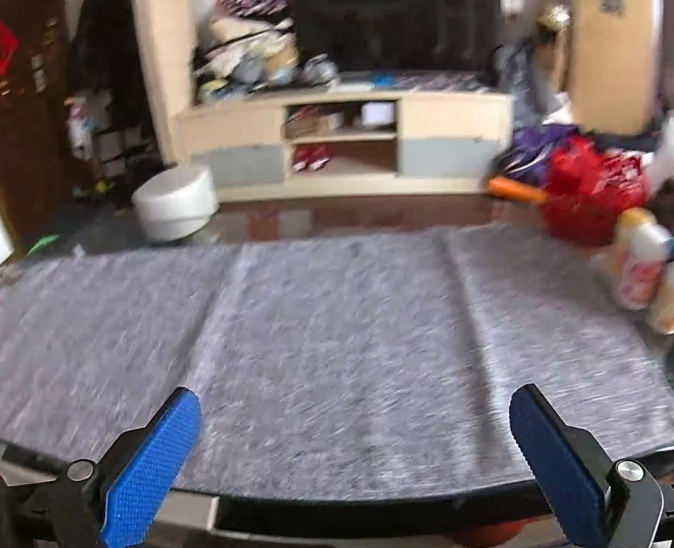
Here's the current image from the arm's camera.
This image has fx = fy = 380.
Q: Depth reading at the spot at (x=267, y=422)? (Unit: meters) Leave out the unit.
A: 0.319
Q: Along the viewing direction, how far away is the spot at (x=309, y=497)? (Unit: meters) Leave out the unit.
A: 0.256
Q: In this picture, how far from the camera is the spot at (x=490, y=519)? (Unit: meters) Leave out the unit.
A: 0.366
